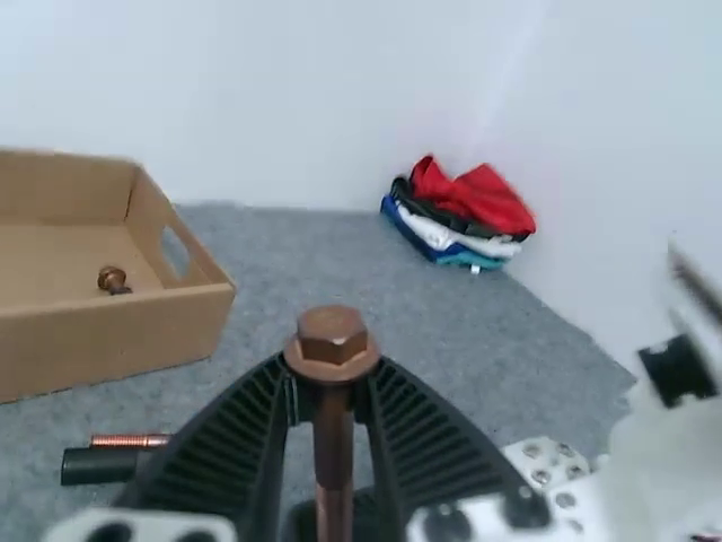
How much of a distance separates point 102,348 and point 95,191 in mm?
189

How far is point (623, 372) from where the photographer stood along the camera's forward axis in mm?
649

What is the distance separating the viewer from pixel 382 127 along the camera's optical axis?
2.272 feet

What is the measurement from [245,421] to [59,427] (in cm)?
25.1

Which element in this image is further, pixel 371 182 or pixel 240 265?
pixel 371 182

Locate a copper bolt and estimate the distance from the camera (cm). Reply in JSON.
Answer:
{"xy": [332, 346], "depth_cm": 10.5}

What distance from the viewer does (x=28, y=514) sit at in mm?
244

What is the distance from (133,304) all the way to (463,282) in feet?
1.563

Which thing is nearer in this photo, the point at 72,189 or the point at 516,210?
the point at 72,189

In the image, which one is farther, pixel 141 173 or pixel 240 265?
pixel 240 265

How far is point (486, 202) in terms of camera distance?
0.754 meters

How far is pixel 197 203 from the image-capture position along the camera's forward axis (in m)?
0.572

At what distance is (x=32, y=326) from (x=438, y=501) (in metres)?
0.260

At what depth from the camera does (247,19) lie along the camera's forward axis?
497 millimetres

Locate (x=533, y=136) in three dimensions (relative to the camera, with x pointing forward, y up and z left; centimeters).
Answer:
(75.7, 20.0, -25.8)

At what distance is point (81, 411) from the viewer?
11.88 inches

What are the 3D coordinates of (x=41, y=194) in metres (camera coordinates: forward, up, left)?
(0.407, 0.061, 0.253)

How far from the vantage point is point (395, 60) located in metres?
0.639
